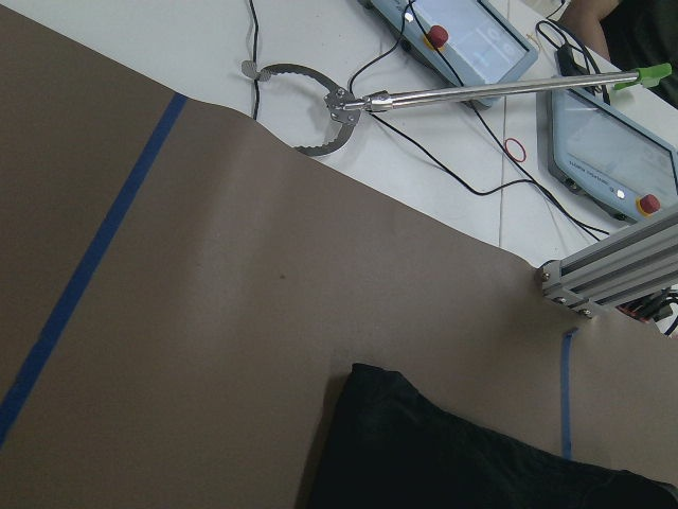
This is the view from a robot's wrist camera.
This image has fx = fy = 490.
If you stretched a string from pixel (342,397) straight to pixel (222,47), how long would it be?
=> Roughly 43.0 centimeters.
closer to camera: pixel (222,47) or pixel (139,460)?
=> Pixel (139,460).
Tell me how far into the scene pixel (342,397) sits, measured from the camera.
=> Roughly 34.7 centimeters.
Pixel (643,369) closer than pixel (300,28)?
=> Yes.
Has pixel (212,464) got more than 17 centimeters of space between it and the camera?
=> Yes.
